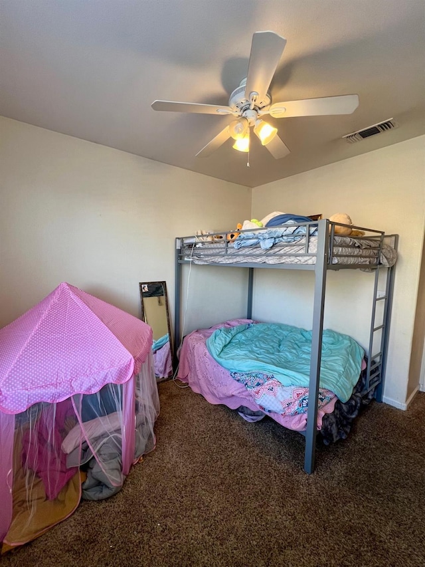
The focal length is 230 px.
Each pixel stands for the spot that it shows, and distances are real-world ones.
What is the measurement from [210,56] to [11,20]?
0.98 m

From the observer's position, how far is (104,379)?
4.39 ft

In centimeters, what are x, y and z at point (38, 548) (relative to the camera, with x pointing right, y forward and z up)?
(-88, 117, -133)

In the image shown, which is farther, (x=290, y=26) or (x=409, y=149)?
(x=409, y=149)

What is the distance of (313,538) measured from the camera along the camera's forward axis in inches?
48.4

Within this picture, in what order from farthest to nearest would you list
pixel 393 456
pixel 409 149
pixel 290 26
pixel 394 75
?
pixel 409 149, pixel 393 456, pixel 394 75, pixel 290 26

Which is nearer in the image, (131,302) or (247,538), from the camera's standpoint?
(247,538)

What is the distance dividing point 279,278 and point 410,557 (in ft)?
8.49

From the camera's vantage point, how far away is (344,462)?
1.69 metres

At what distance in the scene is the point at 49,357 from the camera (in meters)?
1.28

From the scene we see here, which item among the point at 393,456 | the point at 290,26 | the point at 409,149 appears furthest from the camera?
the point at 409,149

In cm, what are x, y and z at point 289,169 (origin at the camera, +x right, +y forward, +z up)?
(97, 291, 142)

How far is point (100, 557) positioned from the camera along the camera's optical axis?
1140 millimetres

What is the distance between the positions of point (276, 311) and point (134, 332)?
7.22ft

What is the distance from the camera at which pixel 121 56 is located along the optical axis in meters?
1.33

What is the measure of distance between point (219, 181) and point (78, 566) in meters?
3.64

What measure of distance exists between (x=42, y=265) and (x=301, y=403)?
2481mm

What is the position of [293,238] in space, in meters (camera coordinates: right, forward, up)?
(0.58, 1.66, 0.32)

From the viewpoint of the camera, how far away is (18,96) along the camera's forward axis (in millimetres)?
1661

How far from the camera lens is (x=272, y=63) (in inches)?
40.5

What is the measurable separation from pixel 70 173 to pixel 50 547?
2666 mm

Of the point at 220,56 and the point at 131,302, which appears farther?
the point at 131,302

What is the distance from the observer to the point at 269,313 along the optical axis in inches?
136
